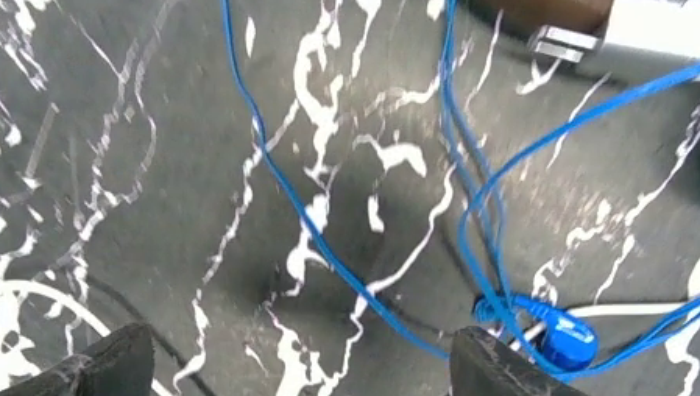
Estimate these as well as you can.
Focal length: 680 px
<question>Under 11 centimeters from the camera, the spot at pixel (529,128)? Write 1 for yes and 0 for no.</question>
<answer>0</answer>
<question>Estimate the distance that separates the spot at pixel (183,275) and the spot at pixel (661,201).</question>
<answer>approximately 15.8 centimeters</answer>
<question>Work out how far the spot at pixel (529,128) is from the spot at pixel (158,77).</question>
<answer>approximately 12.0 centimeters</answer>
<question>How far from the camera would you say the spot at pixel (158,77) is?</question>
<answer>approximately 22.2 centimeters</answer>
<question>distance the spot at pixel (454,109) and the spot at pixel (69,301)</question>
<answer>approximately 14.4 centimeters</answer>
